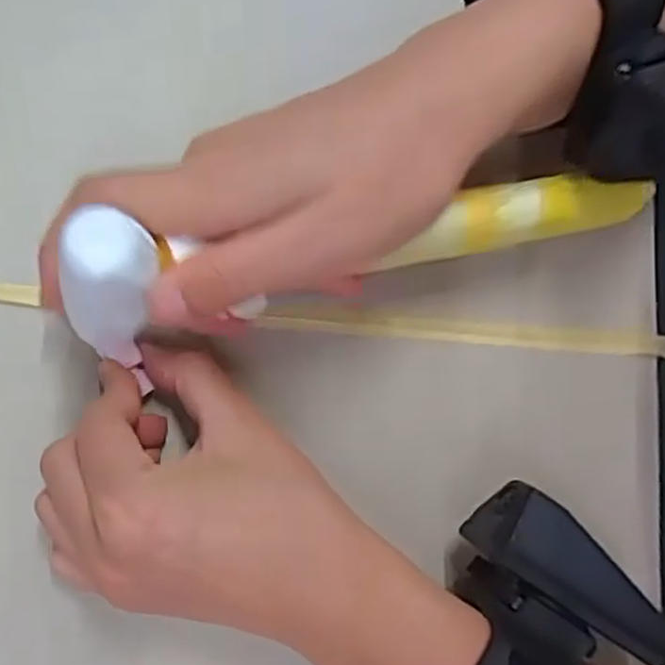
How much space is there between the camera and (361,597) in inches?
8.77

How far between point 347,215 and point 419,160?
0.03m

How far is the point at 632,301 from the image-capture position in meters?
0.33

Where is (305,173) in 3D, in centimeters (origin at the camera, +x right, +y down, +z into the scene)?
(-1.1, -4.5, 23.1)

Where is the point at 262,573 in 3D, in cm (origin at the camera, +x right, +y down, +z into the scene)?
(-2.2, 7.5, 21.6)

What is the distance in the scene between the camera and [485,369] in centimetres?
34.1

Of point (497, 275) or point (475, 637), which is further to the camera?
point (497, 275)

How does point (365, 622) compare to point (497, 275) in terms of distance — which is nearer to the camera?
point (365, 622)

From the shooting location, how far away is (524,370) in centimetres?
35.0

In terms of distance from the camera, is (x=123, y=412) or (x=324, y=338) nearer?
(x=123, y=412)

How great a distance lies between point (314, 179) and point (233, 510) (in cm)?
10.2

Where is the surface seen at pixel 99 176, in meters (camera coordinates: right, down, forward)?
(-0.077, -0.050, 0.238)

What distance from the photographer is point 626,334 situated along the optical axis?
331mm

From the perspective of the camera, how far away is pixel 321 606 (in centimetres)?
22.0

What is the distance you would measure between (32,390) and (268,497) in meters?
0.11

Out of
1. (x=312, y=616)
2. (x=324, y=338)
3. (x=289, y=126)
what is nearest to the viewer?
(x=312, y=616)

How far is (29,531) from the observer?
0.26 metres

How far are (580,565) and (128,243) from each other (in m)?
0.18

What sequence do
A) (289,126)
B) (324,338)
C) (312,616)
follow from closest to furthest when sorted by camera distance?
(312,616), (289,126), (324,338)

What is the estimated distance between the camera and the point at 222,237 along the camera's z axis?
9.35 inches

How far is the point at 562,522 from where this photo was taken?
0.26 metres

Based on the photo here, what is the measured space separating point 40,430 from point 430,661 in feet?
0.55
